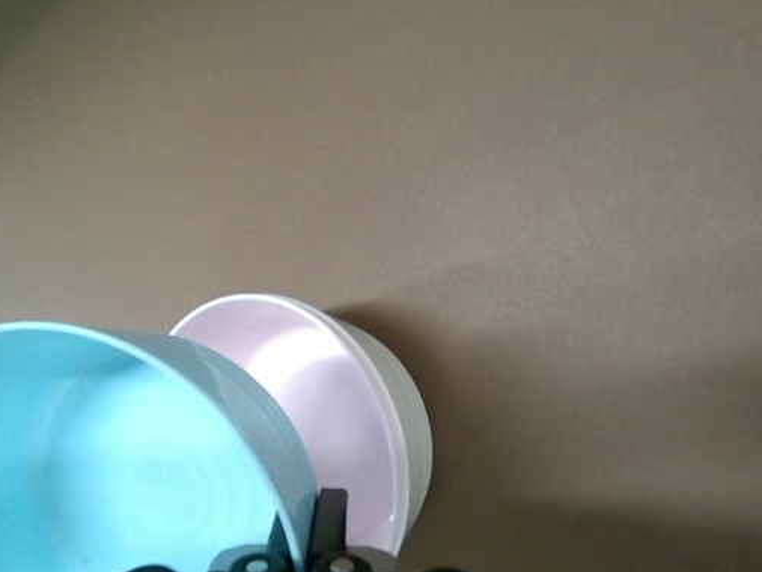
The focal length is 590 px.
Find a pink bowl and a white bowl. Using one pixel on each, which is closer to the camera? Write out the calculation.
Pink bowl: pixel (307, 399), depth ≈ 24.8 cm
White bowl: pixel (408, 428), depth ≈ 19.3 cm
Compare the depths: 19.3 < 24.8
Answer: white bowl
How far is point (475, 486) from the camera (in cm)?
21.9
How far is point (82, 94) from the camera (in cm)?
35.3
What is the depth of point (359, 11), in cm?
24.8
